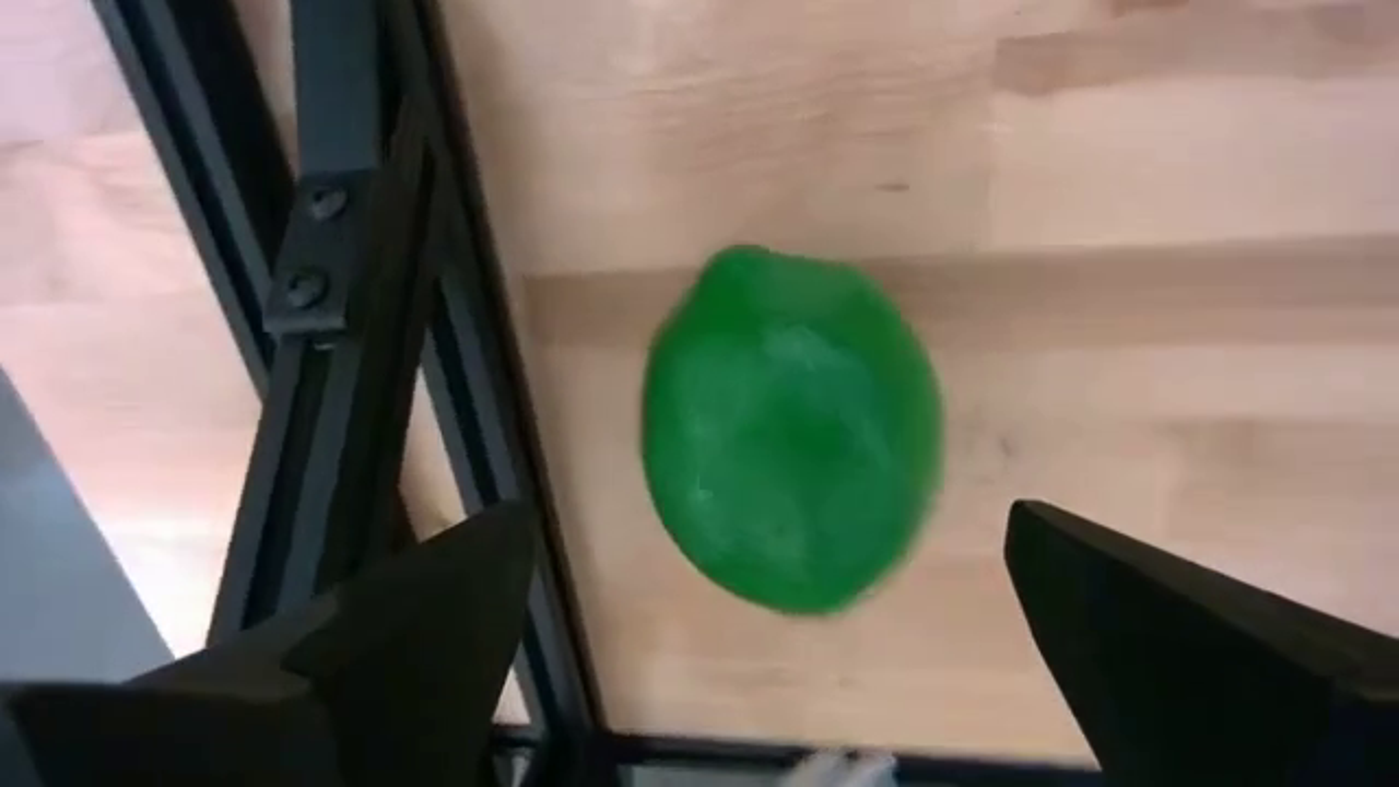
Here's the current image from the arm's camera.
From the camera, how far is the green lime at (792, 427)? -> That's 136 mm.
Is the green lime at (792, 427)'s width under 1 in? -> Nope.
